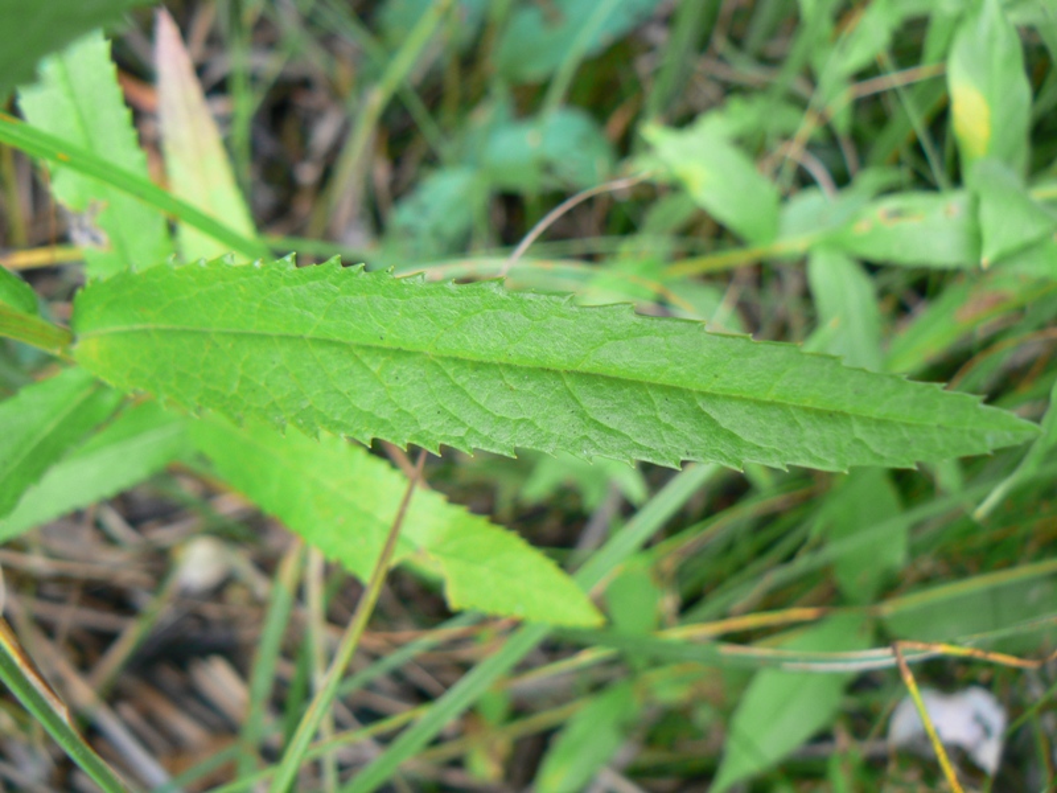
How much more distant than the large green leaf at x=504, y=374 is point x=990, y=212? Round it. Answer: About 4 centimetres.
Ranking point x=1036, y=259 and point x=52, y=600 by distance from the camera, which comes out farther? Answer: Point x=52, y=600.
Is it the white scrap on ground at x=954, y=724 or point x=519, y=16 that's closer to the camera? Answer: The white scrap on ground at x=954, y=724.
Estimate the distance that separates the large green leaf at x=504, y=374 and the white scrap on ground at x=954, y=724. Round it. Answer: About 10 centimetres.
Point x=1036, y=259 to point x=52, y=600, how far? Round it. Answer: About 17 centimetres.
